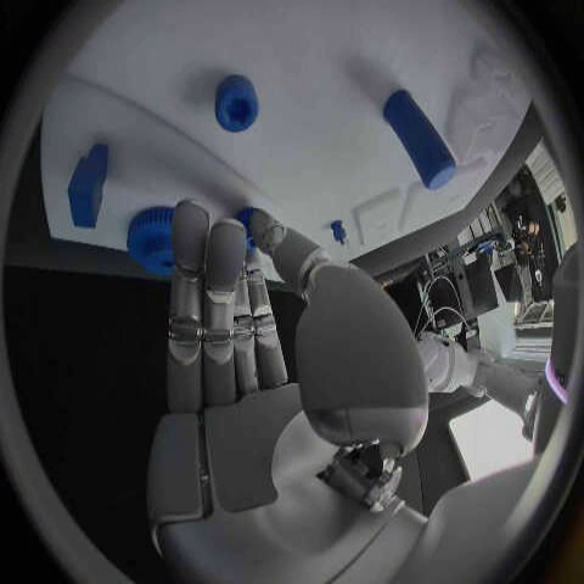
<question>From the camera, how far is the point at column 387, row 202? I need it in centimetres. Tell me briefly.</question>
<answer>The depth of the point at column 387, row 202 is 14.7 centimetres.</answer>
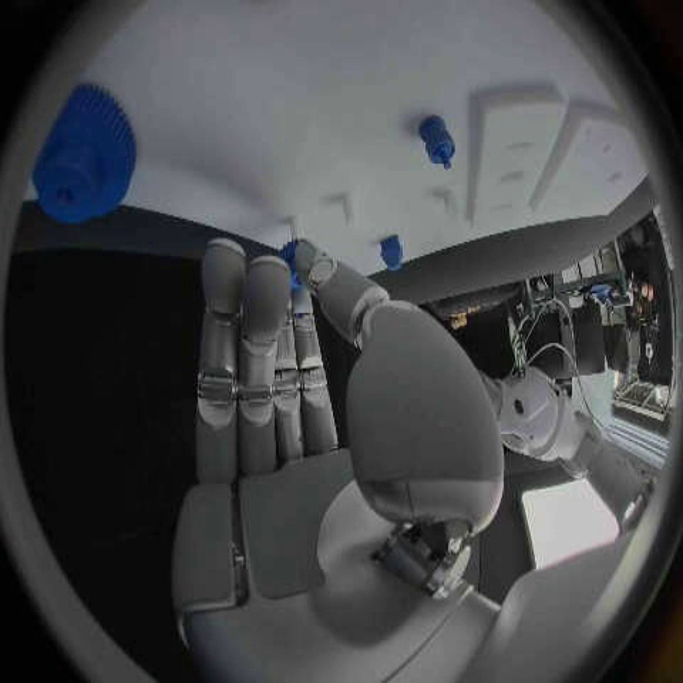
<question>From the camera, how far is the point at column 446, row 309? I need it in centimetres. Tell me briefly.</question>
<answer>The depth of the point at column 446, row 309 is 136.6 centimetres.</answer>
